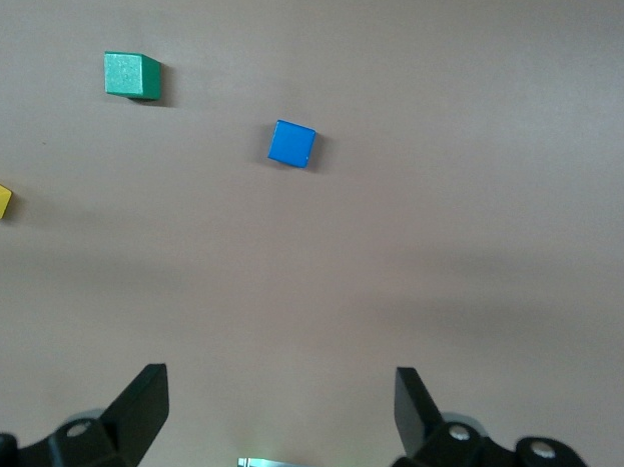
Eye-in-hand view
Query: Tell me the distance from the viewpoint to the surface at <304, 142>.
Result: ~48.8 cm
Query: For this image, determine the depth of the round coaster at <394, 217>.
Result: Not found
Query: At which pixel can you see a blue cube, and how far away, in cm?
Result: <291, 144>, 48.9 cm
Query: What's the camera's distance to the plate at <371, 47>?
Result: No plate in view
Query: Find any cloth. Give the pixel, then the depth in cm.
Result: No cloth in this image
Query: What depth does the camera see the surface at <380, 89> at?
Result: ~51.4 cm
